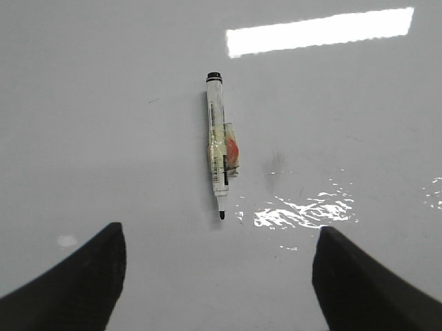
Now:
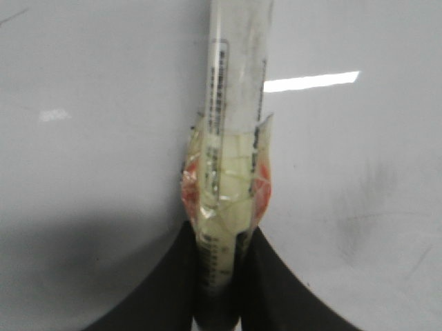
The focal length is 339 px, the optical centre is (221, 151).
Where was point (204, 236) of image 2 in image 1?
[213, 158]
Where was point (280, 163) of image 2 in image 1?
[241, 151]
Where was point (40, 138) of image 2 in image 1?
[155, 140]
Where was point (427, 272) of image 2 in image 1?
[303, 199]
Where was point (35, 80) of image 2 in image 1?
[157, 121]
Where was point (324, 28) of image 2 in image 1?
[253, 106]
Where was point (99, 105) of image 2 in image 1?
[177, 129]
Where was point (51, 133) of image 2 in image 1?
[159, 139]
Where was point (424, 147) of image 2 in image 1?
[292, 146]
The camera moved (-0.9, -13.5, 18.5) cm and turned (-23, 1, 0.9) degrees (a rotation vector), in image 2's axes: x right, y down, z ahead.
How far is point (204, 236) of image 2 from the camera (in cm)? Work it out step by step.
In image 1: (213, 158)
Lens distortion: small
Corrected for the turn = (213, 158) rotated by (23, -1, -0.9) degrees = (205, 15)
Parallax in y = 15 - 236 = -221 px
Pixels from centre = 15 - 151 = -136 px
Depth = (focal length × move down - pixels from centre × move ahead) / parallax = (339 × (-13.5) - (-136) × 18.5) / (-221) = (-4576.5 - (-2516)) / (-221) = -2060.5 / (-221) = 9.3 cm
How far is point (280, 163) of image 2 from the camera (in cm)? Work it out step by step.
In image 1: (241, 151)
Lens distortion: small
Corrected for the turn = (241, 151) rotated by (23, -1, -0.9) degrees = (235, 7)
Parallax in y = 7 - 163 = -156 px
Pixels from centre = 7 - 151 = -144 px
Depth = (focal length × move down - pixels from centre × move ahead) / parallax = (339 × (-13.5) - (-144) × 18.5) / (-156) = (-4576.5 - (-2664)) / (-156) = -1912.5 / (-156) = 12.3 cm
